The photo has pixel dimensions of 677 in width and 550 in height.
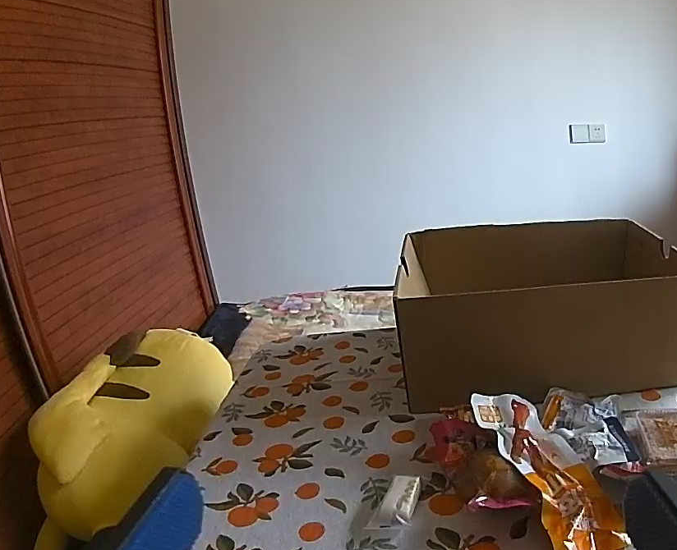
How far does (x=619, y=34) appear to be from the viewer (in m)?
1.859

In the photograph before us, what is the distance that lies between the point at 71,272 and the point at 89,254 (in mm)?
73

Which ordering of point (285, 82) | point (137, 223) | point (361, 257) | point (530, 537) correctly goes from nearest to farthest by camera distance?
point (530, 537) → point (137, 223) → point (285, 82) → point (361, 257)

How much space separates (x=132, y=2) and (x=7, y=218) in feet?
2.312

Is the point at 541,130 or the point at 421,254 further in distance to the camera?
the point at 541,130

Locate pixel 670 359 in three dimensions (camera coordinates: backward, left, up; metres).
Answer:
(-0.404, -0.317, -0.076)

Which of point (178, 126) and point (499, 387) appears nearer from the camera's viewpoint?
point (499, 387)

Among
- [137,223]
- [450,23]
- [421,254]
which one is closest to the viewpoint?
[421,254]

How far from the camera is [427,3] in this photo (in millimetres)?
1974

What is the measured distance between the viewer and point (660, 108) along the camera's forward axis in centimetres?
192.0

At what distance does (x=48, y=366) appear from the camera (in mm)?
736

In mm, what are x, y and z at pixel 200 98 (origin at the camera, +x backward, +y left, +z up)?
(-2246, 671, 840)

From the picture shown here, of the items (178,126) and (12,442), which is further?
(178,126)

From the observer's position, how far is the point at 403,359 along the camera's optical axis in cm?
44.7

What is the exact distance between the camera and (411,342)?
440 mm

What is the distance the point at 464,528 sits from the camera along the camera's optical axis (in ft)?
1.036

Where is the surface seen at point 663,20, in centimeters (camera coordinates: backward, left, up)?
(-178.9, -144.8, 126.1)

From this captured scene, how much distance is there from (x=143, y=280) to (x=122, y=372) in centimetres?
40.8

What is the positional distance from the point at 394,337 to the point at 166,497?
556mm

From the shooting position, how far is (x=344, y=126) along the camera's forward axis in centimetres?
219.8

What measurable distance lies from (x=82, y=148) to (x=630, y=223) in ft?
3.164

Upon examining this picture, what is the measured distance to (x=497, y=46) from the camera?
198.6cm

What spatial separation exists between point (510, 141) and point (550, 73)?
1.229ft
